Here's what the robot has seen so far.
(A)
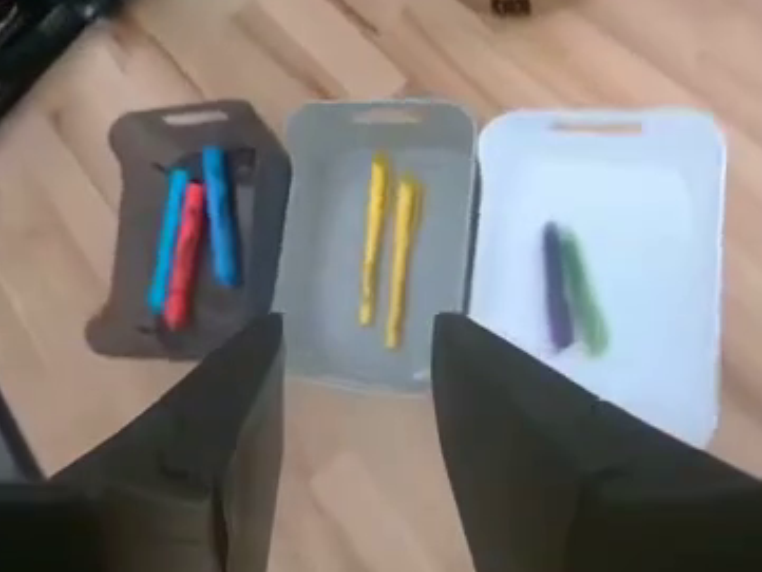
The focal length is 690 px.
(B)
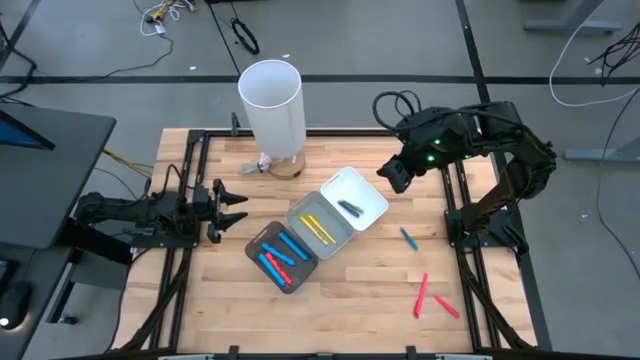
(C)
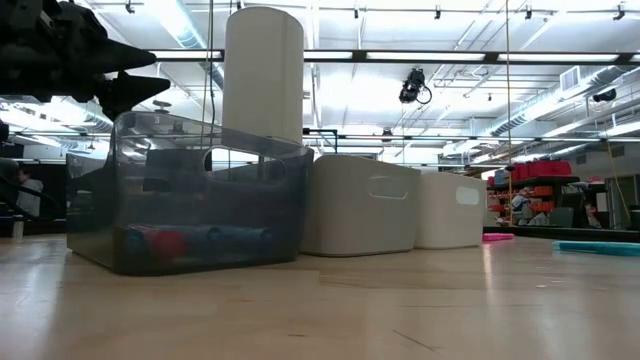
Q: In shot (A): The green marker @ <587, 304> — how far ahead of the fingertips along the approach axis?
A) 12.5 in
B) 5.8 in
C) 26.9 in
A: A
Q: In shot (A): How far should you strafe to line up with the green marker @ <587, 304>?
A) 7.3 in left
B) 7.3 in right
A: B
